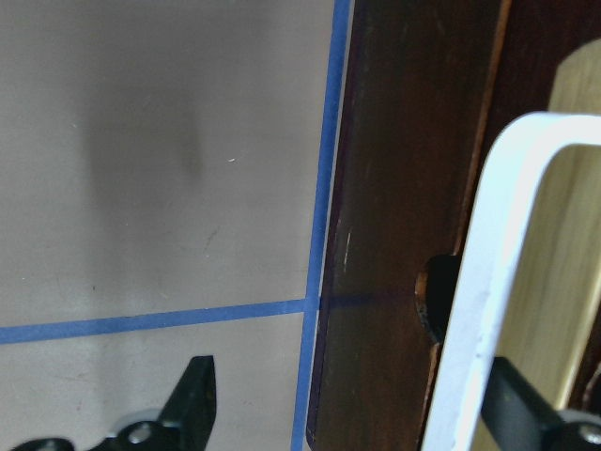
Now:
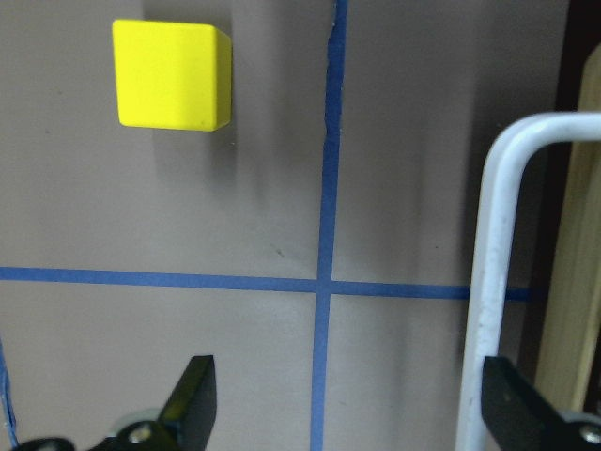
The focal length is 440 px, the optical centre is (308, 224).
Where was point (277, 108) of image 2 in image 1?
out of view
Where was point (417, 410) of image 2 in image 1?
out of view
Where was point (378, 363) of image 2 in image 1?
out of view
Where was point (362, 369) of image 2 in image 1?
out of view
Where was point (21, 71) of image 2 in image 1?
out of view
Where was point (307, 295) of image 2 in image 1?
out of view
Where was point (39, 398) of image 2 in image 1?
out of view
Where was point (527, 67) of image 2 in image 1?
[101, 55]
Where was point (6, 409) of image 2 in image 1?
out of view
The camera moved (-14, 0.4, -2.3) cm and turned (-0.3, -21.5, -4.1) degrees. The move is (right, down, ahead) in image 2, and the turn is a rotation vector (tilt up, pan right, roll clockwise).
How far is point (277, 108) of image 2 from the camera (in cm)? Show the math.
In image 1: out of view, so can't triangulate
Estimated depth ~ 26.9 cm
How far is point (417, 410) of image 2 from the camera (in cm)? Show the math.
In image 1: out of view, so can't triangulate
Estimated depth ~ 33.7 cm
